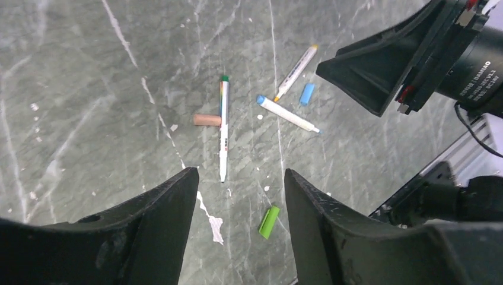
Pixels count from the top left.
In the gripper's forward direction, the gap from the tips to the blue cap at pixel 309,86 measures 8.5in.
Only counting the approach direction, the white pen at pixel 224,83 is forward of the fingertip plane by 6.8in.
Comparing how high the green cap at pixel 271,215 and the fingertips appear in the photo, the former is lower.
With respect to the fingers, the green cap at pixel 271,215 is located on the right.
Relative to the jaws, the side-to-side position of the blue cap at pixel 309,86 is 3.5in right.
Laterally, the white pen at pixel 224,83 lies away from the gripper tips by 1.1in left.
